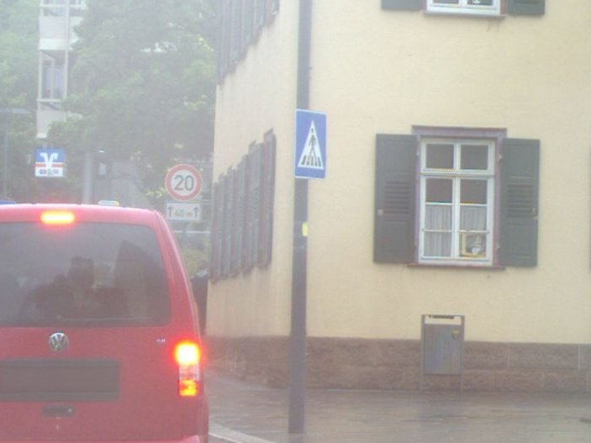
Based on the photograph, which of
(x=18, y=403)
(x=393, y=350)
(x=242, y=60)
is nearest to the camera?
(x=18, y=403)

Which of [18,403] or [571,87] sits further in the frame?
[571,87]

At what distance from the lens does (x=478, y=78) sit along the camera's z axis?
35.0m

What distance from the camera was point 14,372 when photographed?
15573 millimetres

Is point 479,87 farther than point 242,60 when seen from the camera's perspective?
No

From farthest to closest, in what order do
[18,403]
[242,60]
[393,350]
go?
[242,60] > [393,350] > [18,403]

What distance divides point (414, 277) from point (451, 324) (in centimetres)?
82

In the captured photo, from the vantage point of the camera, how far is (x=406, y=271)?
34.7m

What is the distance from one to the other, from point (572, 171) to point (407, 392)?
3.36 m

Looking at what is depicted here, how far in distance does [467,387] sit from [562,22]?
4585 millimetres

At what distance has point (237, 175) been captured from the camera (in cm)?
4624

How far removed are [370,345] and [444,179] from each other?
2188mm

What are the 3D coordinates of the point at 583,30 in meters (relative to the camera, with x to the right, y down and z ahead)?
(3.50, -2.31, 35.08)

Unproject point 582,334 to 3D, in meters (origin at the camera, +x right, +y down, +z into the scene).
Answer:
(3.47, 1.36, 34.83)

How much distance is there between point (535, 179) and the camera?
114ft

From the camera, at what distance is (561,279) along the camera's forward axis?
114 feet

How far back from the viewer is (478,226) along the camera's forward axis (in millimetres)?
34942

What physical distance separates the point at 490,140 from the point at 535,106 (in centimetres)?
69

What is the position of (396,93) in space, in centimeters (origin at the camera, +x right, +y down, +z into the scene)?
(122, -153, 3484)

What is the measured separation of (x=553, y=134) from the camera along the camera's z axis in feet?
115

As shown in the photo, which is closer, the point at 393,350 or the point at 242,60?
the point at 393,350

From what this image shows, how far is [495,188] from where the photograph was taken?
131 ft

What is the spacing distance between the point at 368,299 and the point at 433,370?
3.76ft
